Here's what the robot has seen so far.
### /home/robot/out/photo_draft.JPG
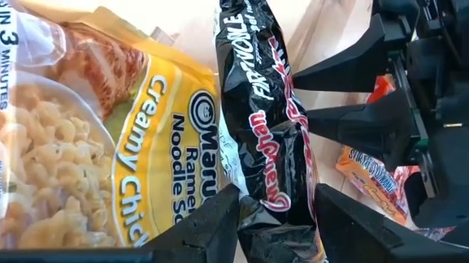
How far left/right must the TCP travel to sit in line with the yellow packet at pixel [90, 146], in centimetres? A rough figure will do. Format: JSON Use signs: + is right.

{"right_cm": -7}

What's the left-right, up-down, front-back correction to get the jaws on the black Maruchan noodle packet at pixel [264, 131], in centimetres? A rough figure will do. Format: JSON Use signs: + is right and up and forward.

{"right_cm": -1, "up_cm": 3, "forward_cm": 0}

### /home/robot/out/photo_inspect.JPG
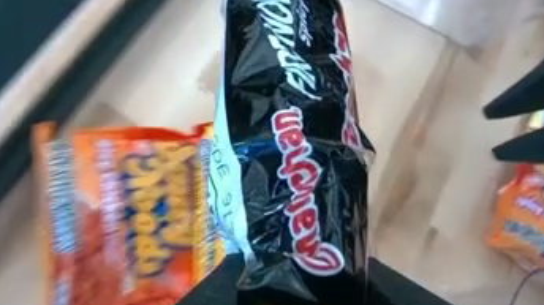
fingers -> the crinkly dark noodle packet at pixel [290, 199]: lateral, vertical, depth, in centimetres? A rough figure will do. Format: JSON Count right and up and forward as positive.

{"right_cm": 0, "up_cm": 2, "forward_cm": -1}

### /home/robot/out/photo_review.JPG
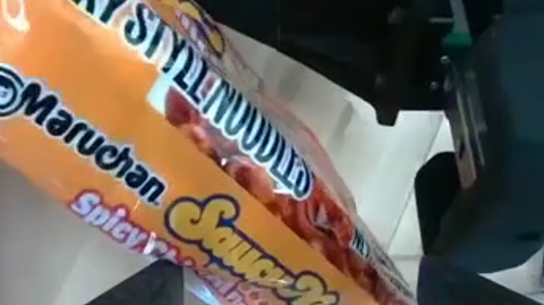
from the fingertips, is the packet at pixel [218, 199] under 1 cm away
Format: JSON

{"answer": false}

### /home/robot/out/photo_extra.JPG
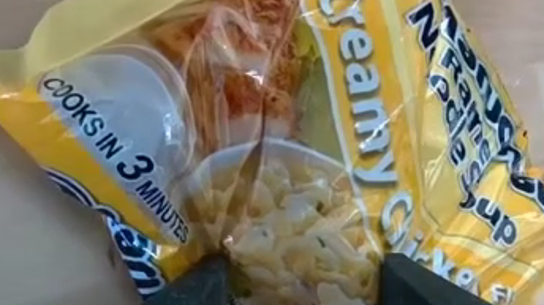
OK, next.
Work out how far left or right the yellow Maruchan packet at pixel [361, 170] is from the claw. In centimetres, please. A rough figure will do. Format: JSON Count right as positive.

{"right_cm": 1}

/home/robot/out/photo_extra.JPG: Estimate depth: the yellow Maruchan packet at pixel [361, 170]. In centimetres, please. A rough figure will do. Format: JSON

{"answer_cm": 10}

